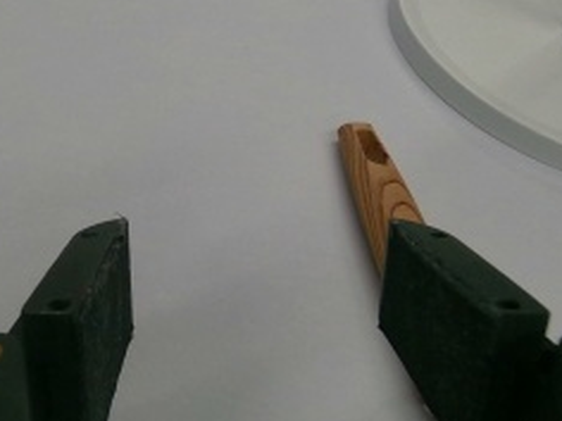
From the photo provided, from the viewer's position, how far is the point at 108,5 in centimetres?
26.0

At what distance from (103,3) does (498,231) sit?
0.22 meters

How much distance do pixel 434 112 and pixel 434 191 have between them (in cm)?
5.1

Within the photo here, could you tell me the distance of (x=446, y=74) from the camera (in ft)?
0.86

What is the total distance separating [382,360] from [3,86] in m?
0.19

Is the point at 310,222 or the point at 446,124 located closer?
the point at 310,222

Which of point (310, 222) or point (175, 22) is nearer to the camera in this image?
point (310, 222)

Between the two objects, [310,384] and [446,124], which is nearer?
[310,384]

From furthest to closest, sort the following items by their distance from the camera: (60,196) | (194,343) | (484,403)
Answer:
(60,196) → (194,343) → (484,403)

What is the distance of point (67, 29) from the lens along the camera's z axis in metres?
0.24

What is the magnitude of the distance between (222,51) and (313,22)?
0.194 ft

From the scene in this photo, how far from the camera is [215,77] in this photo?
241 mm

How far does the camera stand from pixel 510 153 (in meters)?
0.25

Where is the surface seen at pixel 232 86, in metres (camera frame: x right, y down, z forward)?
(-0.023, -0.057, 0.240)

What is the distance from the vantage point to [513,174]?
24.4cm

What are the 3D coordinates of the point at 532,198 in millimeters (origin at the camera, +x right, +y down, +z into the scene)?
(105, -5, 236)

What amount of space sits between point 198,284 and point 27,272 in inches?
2.26

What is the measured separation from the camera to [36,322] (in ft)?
0.22

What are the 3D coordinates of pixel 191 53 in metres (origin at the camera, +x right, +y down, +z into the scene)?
(-0.044, -0.076, 0.249)

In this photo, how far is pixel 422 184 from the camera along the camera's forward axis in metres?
0.23

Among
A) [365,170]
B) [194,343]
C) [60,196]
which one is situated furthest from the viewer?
[365,170]

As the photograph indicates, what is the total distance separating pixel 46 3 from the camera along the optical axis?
252 mm

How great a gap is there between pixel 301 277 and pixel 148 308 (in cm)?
5.5
